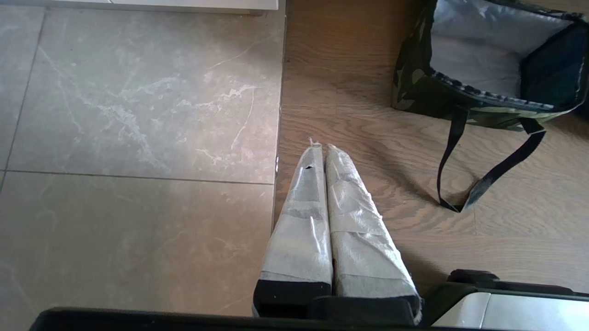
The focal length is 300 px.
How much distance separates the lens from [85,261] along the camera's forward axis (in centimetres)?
61.9

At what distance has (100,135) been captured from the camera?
676 mm

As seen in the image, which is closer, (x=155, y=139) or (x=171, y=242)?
(x=171, y=242)

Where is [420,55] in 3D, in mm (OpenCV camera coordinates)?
(233, -213, 552)

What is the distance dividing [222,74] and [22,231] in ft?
1.83

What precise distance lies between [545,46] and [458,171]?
0.32 m

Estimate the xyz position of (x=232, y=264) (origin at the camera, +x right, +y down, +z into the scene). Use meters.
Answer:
(-0.131, 0.198, 0.612)

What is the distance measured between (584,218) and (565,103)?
28.2cm

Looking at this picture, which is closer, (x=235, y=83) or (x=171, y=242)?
(x=171, y=242)

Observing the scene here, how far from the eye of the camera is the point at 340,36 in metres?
0.73

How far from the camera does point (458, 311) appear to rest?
372mm

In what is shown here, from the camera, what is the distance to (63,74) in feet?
2.33

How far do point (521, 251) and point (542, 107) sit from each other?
0.31 metres

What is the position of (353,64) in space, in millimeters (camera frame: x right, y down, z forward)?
(138, -254, 717)

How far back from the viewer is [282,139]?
26.65 inches

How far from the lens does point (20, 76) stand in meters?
0.71

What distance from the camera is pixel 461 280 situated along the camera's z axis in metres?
0.55

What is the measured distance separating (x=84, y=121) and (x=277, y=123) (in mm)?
450

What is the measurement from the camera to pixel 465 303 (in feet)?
1.23

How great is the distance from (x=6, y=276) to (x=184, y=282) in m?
0.39

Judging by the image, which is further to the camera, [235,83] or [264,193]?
[235,83]
